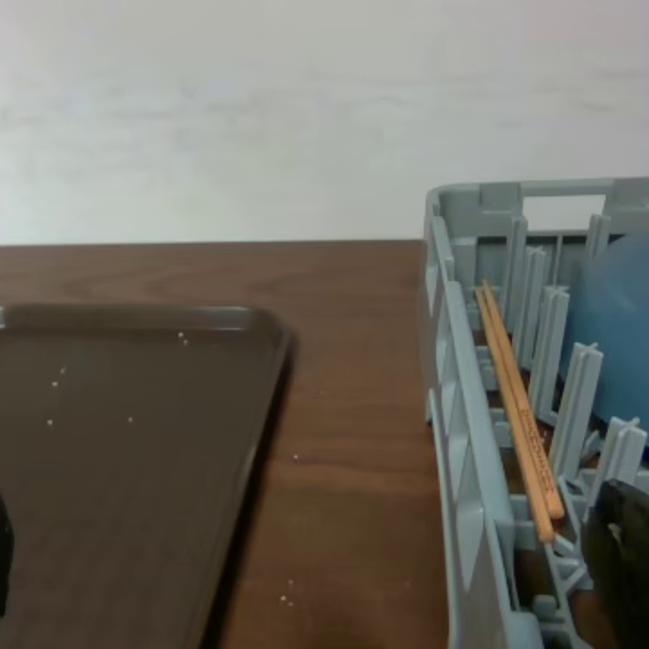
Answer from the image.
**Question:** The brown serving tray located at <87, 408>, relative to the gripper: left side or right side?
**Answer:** Left.

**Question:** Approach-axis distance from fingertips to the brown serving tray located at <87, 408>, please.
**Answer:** 26.8 centimeters.

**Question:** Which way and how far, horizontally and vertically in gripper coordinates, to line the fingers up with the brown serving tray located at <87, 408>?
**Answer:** 14.0 centimeters left, then 14.9 centimeters down.

